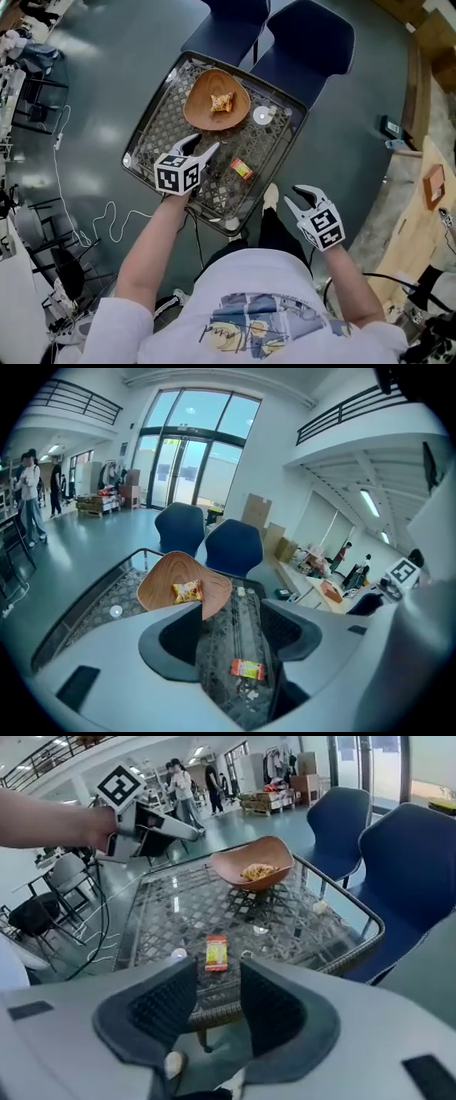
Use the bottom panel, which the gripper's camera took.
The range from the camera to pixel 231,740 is 3131 millimetres.
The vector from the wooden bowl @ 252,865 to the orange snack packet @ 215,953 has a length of 276 millimetres.
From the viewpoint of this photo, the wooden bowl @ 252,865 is 480 millimetres away.
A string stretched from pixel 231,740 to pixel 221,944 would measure 5650 millimetres.
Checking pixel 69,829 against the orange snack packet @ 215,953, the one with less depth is pixel 69,829.
